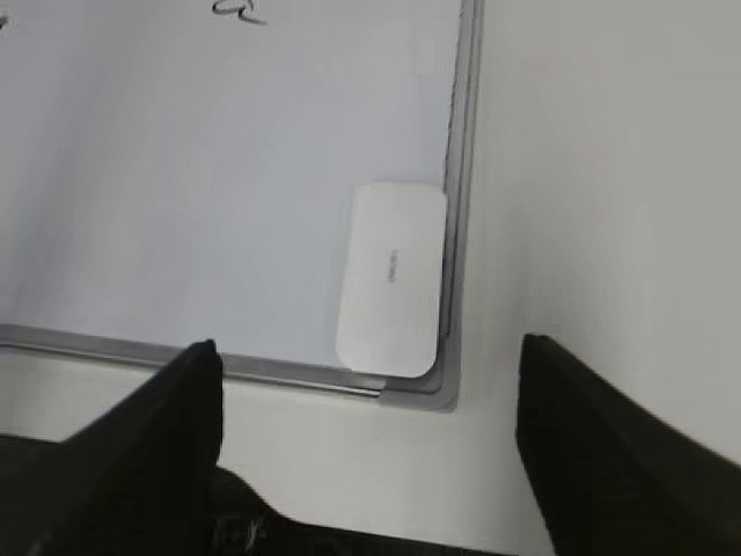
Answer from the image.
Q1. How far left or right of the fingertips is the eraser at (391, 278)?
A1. Right 0.020 m.

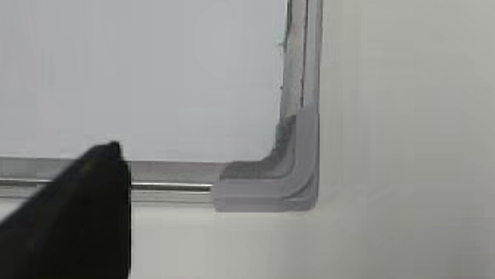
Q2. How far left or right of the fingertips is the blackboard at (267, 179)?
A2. Left 0.020 m.

